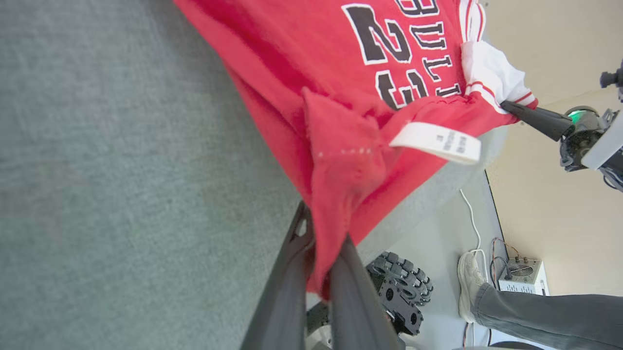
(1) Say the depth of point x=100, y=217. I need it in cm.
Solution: 8.2cm
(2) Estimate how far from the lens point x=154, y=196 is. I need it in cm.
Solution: 9.2cm
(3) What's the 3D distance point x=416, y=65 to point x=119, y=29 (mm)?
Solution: 208mm
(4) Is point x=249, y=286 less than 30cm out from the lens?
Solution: yes
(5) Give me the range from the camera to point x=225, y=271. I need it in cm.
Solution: 10.4cm
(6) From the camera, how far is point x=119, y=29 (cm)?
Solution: 9.1cm
